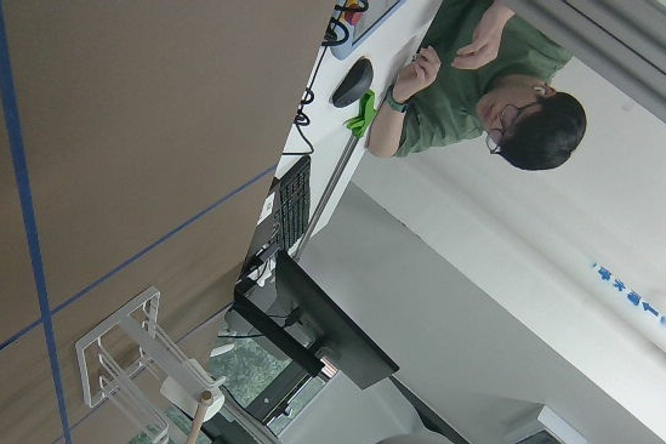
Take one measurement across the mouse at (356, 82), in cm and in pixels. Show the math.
True size ≈ 10.2 cm
Edges: (339, 107), (371, 63)
Apparent size = √((371 - 339)² + (107 - 63)²) = 54 px
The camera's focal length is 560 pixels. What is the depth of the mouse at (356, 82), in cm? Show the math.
Distance from the camera = focal length × true size / apparent size = 560 × 10.2 / 54 = 105.8 cm
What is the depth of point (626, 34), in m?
0.455
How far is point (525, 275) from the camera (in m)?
2.467
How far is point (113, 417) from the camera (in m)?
1.092
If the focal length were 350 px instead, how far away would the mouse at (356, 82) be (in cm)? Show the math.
Distance from the camera = focal length × true size / apparent size = 350 × 10.2 / 54 = 66.1 cm
